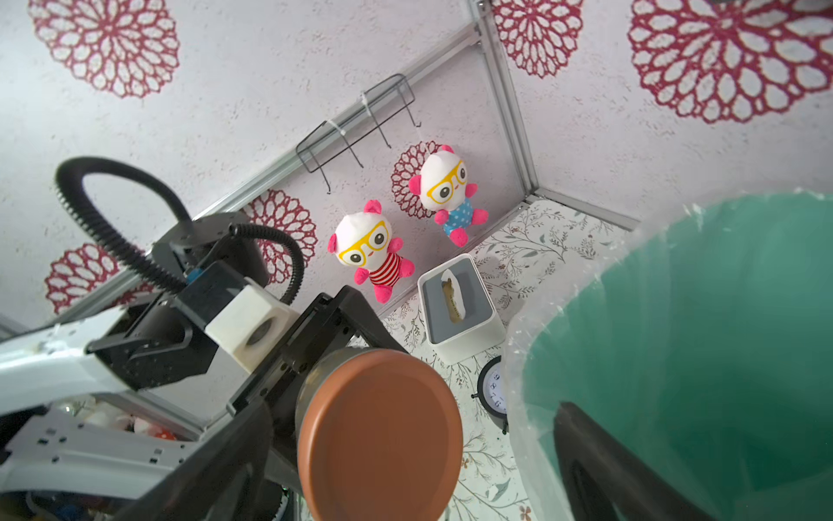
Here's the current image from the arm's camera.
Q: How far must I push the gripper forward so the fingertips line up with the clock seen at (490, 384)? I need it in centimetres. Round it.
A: 24cm
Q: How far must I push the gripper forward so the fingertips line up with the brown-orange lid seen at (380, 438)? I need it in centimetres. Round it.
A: 2cm
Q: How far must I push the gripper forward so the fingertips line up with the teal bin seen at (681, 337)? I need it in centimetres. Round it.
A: 11cm
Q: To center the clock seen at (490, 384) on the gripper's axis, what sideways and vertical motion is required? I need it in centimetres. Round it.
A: right by 11cm, then down by 26cm
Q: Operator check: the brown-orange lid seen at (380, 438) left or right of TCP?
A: left
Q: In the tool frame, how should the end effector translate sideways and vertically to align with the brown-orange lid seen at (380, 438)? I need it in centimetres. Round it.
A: left by 2cm, then down by 4cm
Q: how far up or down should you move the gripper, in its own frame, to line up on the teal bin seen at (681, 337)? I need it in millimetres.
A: down by 61mm
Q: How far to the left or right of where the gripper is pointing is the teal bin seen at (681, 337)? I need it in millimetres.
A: right by 199mm
